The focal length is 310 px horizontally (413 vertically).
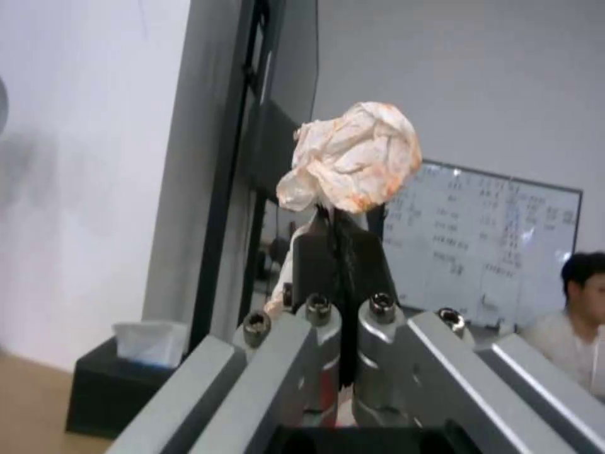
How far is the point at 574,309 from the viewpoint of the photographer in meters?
1.615

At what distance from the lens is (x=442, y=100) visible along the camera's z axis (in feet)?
9.343

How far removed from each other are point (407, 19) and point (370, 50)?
40.9cm

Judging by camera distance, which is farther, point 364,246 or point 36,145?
point 36,145

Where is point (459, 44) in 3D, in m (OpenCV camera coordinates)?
(1.470, -1.286, 2.848)

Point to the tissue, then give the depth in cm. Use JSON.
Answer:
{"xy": [353, 161], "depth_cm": 12.2}

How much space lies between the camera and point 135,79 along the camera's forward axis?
2.344 feet

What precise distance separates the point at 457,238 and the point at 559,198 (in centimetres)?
88.6

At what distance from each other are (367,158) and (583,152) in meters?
3.584

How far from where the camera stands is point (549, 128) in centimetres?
273.2

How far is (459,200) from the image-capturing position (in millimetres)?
2813

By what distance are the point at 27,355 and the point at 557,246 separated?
353.1 centimetres

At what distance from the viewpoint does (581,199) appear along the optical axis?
2.691 m

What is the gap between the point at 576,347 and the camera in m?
1.583

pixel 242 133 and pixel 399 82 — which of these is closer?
pixel 242 133

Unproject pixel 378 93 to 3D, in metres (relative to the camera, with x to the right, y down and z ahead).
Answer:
(0.724, -0.957, 2.911)

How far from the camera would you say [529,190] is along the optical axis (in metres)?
2.724

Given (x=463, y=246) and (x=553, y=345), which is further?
(x=463, y=246)
